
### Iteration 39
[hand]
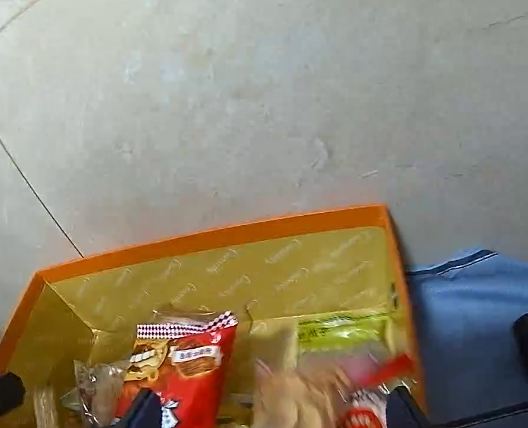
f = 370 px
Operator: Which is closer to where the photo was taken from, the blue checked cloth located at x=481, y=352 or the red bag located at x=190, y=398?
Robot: The red bag.

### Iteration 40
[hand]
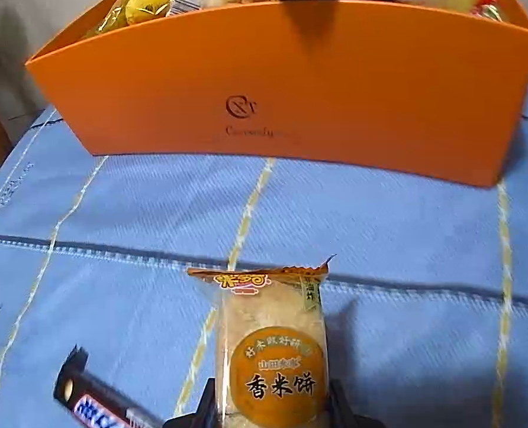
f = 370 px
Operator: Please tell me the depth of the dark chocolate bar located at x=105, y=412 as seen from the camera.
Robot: 16.0 cm.
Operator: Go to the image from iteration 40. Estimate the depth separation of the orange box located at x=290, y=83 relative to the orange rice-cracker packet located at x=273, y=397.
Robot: 10.3 cm.
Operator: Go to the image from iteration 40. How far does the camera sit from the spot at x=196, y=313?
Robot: 19.7 cm.
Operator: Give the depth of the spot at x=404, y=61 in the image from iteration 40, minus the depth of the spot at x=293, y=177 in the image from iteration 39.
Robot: -8.1 cm.
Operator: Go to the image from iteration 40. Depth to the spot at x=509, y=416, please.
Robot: 12.7 cm.
